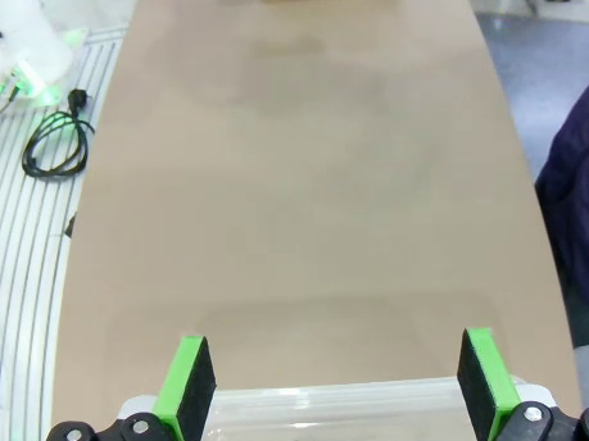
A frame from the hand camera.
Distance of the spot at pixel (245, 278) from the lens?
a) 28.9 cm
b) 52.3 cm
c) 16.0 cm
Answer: b
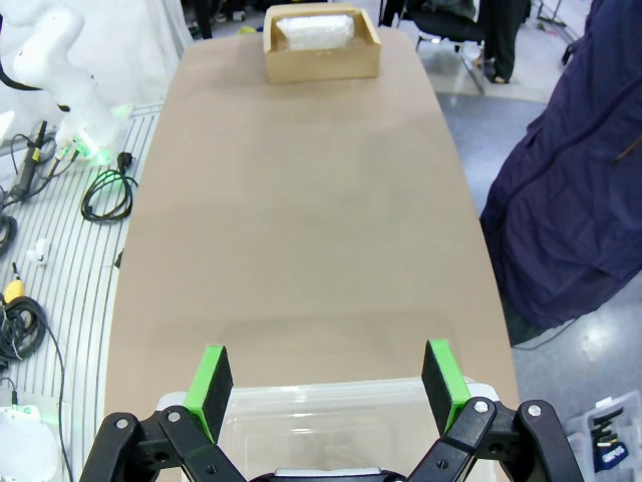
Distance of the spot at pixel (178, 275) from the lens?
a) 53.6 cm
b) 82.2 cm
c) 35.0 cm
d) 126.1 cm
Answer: a
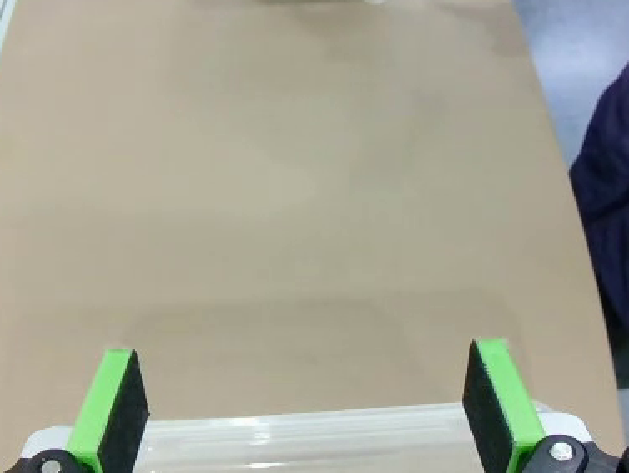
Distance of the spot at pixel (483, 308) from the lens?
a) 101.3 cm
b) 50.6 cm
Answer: b
